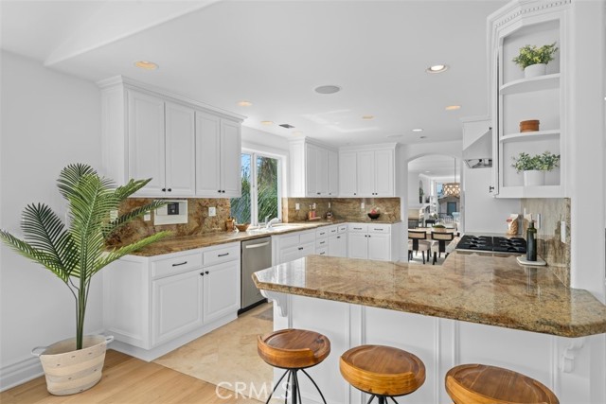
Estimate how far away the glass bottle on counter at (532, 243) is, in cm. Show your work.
Opposite edges: (531, 220), (531, 261)
Physical size: about 28.7 cm
Apparent size = 261 - 220 = 41 px
Focal length: about 330 px
Depth = focal length * physical size / apparent size = 330 * 28.7 / 41 = 231.0 cm
